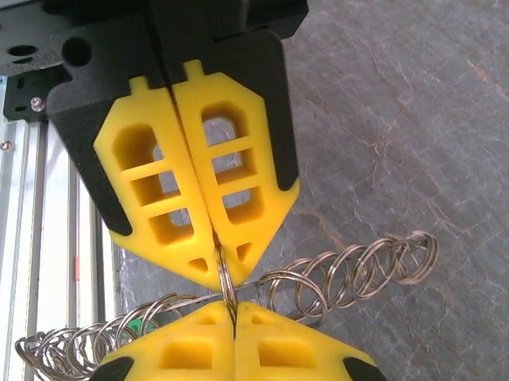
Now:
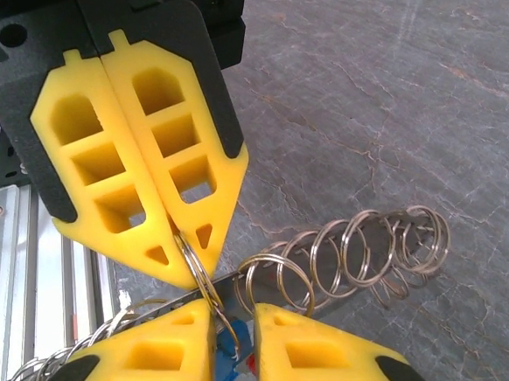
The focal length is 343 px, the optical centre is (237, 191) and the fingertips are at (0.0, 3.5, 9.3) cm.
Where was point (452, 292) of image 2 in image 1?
[420, 292]
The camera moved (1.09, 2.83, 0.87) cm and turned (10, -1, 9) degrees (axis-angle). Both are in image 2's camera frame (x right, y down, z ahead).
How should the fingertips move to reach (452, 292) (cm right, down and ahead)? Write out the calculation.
Same point in image 1: (420, 292)
Lens distortion: small
Without the rotation = (420, 292) rotated by (-10, 1, -9) degrees = (459, 329)
Shift in y = 329 - 292 = 37 px
Pixels from centre = 329 - 191 = 138 px
Depth = (focal length * move down - pixels from centre * move ahead) / shift = (343 * 2.83 - 138 * 0.87) / 37 = (970.69 - 120.06) / 37 = 850.63 / 37 = 23.0 cm
Right of the camera ≈ 14.6 cm
Down from the camera ≈ 6.9 cm
From the fingertips = (right, down, depth) - fingertips = (14.6, 6.9, 23.0) - (0.0, 3.5, 9.3) = (14.6, 3.4, 13.7) cm
Between the fingers? no
